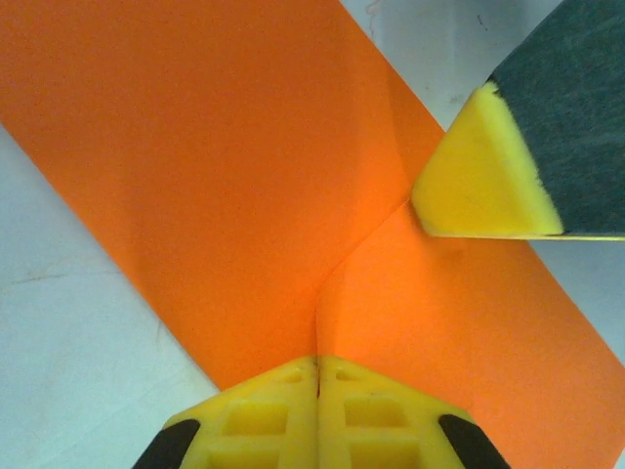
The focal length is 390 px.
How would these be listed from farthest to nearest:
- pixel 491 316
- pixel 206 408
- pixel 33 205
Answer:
pixel 491 316 > pixel 33 205 > pixel 206 408

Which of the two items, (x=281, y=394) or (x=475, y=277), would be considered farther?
(x=475, y=277)

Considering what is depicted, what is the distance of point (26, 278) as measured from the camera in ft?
0.278

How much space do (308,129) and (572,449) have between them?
0.124 metres

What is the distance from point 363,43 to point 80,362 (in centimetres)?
11.8

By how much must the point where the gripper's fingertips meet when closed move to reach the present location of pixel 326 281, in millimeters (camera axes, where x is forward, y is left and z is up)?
(10, -2, 22)

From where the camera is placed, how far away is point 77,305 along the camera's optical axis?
8.6cm

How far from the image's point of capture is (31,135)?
0.296 feet

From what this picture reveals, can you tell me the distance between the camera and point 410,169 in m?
0.117

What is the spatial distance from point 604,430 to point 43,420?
15.5 cm

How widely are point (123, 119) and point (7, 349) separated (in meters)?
0.058

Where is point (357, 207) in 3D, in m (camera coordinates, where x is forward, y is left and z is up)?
(0.110, -0.013, 0.008)

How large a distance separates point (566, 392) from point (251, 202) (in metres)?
0.112

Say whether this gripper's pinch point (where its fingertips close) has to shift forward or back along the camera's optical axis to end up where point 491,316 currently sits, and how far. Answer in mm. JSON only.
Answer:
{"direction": "forward", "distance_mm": 22}

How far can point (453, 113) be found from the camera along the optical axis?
0.414 ft

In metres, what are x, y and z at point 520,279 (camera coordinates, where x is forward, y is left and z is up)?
(0.121, -0.065, -0.015)

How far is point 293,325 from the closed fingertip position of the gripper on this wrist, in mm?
14

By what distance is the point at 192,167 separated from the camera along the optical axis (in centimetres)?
9.9

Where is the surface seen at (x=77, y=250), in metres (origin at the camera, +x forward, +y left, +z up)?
(0.089, 0.055, -0.004)

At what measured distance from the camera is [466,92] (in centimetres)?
12.9

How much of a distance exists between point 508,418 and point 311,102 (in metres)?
0.109

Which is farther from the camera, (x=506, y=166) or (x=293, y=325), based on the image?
(x=293, y=325)

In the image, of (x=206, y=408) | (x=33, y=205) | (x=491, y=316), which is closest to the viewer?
(x=206, y=408)

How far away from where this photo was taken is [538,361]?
0.117 metres

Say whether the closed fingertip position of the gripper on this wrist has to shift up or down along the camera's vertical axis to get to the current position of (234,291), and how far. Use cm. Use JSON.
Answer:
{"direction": "up", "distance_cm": 2.0}

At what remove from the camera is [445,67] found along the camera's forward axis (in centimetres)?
12.9

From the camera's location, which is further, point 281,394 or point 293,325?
point 293,325
